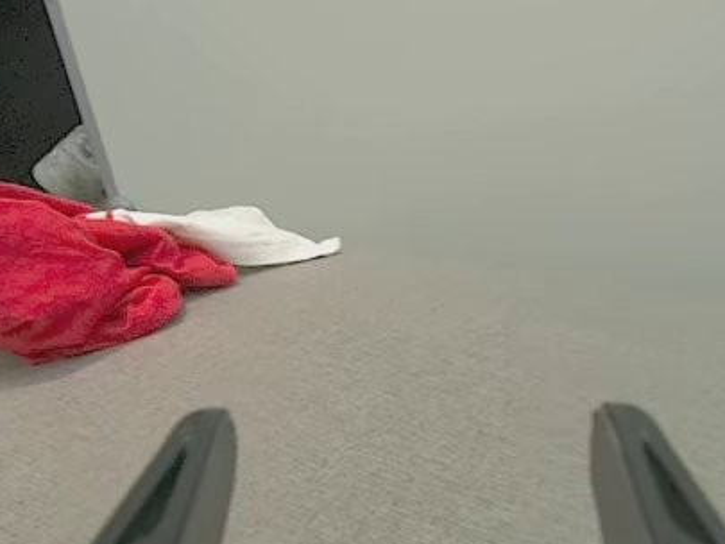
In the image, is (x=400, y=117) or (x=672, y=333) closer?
(x=672, y=333)

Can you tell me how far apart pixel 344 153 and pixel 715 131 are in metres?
0.350

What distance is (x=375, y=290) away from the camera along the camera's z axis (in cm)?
46.9

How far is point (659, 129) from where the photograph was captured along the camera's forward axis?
0.664m

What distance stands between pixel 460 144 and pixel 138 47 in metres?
0.393

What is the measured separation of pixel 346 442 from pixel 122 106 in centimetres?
77.9

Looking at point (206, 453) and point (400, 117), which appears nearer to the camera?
point (206, 453)

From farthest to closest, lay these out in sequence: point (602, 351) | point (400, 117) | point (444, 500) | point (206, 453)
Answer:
point (400, 117) > point (602, 351) > point (444, 500) > point (206, 453)

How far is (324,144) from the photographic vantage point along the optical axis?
87.2 cm

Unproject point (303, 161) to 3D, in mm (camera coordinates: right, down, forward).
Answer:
(-57, -109, 898)

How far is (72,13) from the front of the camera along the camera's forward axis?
3.267 ft

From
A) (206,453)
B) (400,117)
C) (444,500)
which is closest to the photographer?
(206,453)

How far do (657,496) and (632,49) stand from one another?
614 mm

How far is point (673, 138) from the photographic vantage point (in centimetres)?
66.1

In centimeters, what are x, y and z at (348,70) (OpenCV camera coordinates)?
(-1.1, -18.2, 81.4)

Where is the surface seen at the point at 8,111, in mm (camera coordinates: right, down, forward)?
(-699, -315, 1795)

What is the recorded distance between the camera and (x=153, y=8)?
92.2 centimetres

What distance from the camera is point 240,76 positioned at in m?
0.896

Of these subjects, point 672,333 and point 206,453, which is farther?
point 672,333

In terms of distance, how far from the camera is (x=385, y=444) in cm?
32.8

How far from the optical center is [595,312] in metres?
0.415

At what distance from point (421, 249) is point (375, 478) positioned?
55.7cm

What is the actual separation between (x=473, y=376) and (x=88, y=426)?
16.2 cm
